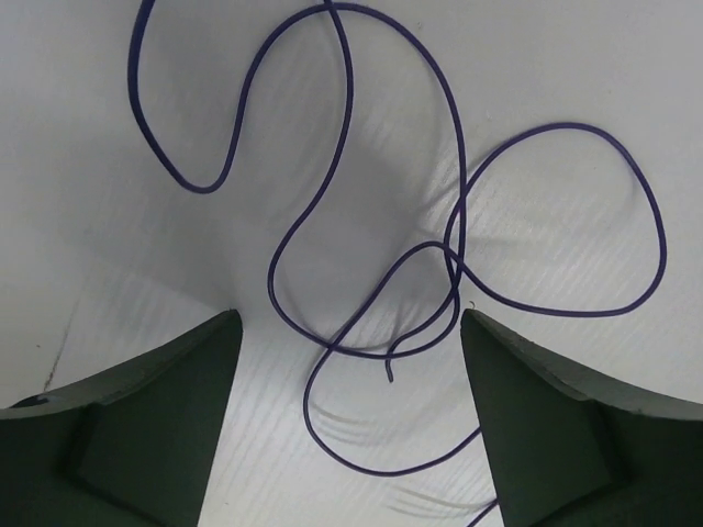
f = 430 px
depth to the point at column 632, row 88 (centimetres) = 13
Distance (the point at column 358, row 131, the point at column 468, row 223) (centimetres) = 5
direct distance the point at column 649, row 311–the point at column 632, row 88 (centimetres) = 9
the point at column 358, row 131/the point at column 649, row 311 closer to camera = point at column 358, row 131
